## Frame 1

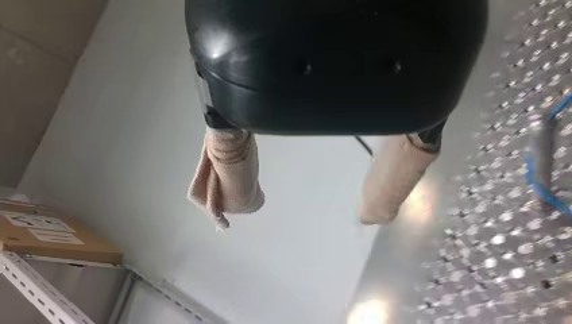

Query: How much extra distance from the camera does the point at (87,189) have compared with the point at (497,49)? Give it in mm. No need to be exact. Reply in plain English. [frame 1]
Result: The point at (87,189) is more remote from the camera than the point at (497,49) by 1368 mm.
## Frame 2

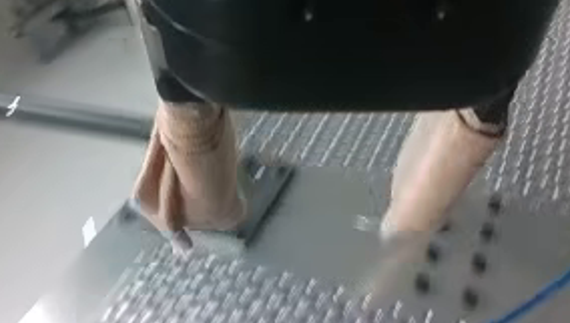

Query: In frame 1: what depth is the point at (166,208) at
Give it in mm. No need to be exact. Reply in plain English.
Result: The point at (166,208) appears at a camera distance of 1477 mm.
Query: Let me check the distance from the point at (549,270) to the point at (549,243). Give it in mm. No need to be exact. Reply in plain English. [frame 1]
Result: The 3D distance between the point at (549,270) and the point at (549,243) comes to 20 mm.
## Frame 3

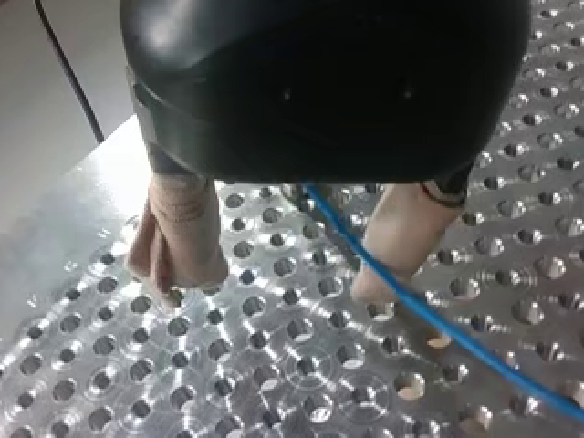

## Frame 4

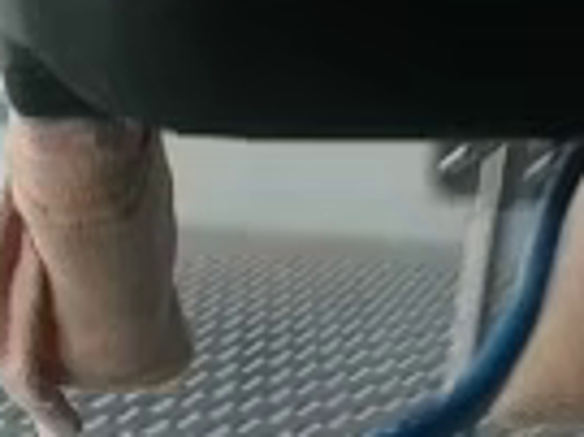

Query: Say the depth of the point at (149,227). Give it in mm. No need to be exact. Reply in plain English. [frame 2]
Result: From where the picture was taken, the point at (149,227) is about 486 mm away.
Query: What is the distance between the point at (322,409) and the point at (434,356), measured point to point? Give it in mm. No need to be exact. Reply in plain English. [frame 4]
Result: From the point at (322,409) to the point at (434,356) it is 83 mm.
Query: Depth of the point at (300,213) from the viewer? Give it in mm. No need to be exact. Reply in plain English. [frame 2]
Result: The picture puts the point at (300,213) at a depth of 477 mm.
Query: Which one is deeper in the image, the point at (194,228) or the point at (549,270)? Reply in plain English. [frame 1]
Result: In terms of distance to the camera, between the point at (549,270) and the point at (194,228) the larger belongs to the point at (194,228).
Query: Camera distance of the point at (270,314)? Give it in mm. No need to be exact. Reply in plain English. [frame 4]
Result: The point at (270,314) lies at roughly 557 mm from the camera.
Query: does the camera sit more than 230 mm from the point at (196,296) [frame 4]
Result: yes
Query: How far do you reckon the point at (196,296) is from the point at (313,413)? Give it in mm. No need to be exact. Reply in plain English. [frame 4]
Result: The straight-line distance between the point at (196,296) and the point at (313,413) is 133 mm.
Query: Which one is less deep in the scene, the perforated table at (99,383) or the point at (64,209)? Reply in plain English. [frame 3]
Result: Checking the perforated table at (99,383) against the point at (64,209), the one with less depth is the perforated table at (99,383).
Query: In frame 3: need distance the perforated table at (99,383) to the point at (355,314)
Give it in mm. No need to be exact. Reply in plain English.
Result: The Euclidean distance from the perforated table at (99,383) to the point at (355,314) measures 91 mm.
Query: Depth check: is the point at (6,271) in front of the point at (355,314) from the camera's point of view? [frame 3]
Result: no
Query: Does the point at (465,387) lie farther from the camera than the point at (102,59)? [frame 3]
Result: no
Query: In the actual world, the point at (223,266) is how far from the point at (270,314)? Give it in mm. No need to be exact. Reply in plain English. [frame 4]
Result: The point at (223,266) and the point at (270,314) sit about 71 mm from each other.
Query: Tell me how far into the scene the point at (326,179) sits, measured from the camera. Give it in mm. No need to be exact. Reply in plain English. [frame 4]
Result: From where the picture was taken, the point at (326,179) is about 1074 mm away.
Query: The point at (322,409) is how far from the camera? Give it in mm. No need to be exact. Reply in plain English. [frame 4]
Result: The point at (322,409) appears at a camera distance of 454 mm.
